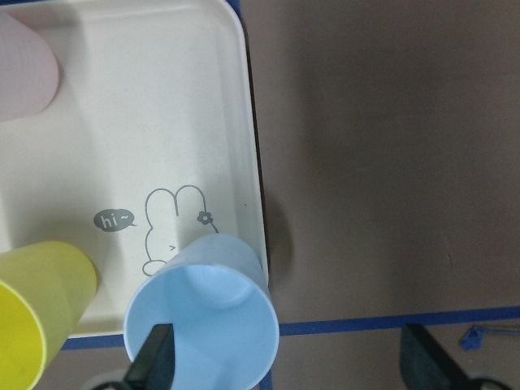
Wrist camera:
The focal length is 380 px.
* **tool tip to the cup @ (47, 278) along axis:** 1.9 in.
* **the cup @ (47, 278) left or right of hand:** Left.
